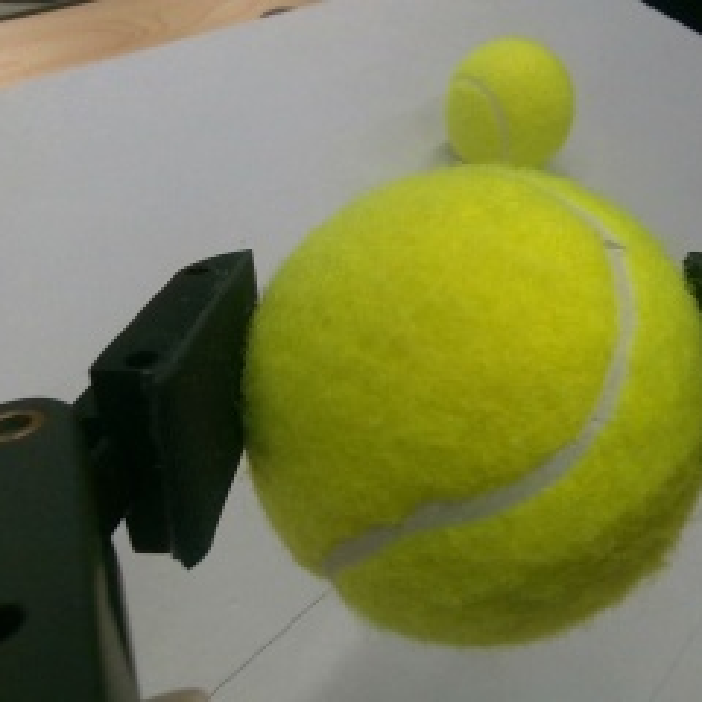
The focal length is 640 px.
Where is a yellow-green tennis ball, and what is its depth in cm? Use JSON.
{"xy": [510, 89], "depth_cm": 29.4}
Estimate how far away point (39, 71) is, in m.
0.37
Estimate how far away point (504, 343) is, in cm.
5.7
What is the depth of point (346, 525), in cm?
6.3
